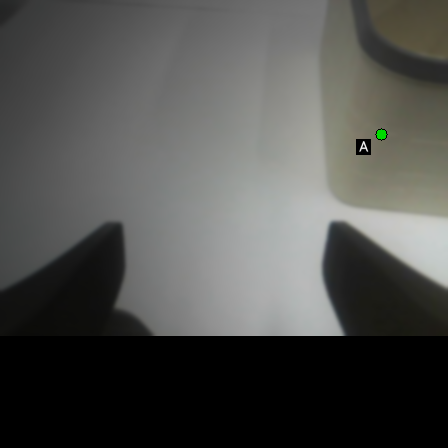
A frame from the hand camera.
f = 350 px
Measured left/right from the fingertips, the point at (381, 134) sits 13.7 cm to the right.
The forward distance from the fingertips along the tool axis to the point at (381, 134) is 18.0 cm.
